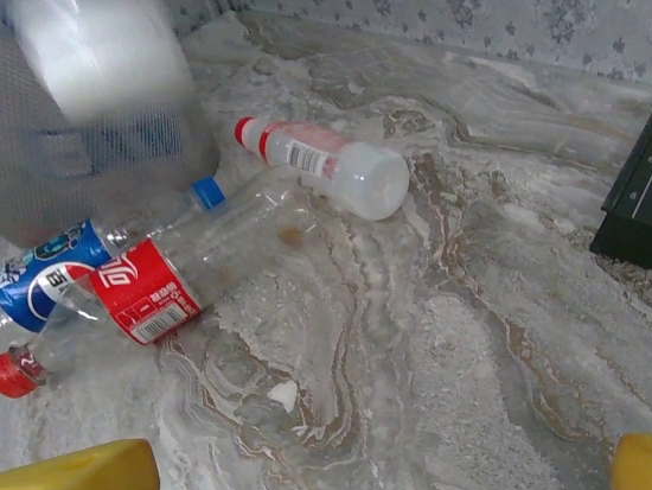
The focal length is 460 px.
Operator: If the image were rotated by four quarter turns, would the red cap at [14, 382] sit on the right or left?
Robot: Left
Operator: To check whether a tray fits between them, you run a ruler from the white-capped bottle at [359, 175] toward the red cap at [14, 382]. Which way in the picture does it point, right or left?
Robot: Left
